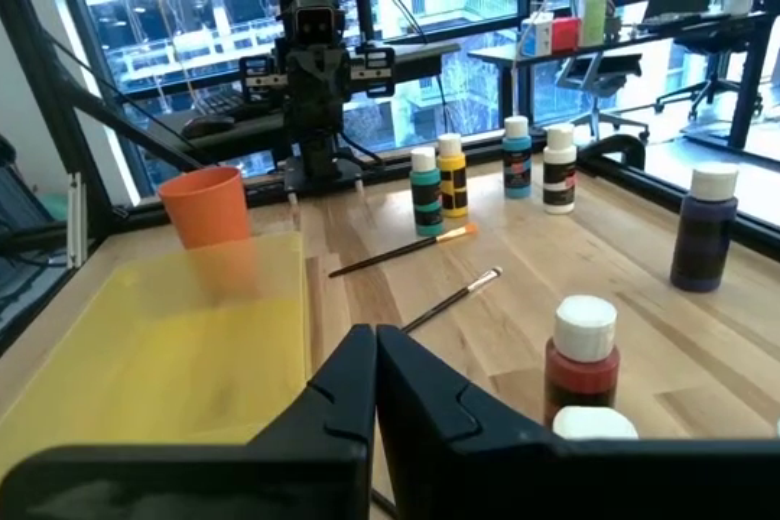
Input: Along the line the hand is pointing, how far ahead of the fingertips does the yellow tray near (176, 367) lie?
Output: To be level with the yellow tray near (176, 367), the gripper must still advance 26 centimeters.
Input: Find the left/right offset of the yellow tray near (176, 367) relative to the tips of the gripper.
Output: For the fingers to line up with the yellow tray near (176, 367), the hand should shift 15 centimeters left.
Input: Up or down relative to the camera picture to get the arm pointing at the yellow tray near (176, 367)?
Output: To be aimed dead at the yellow tray near (176, 367), I should move in my camera view down.
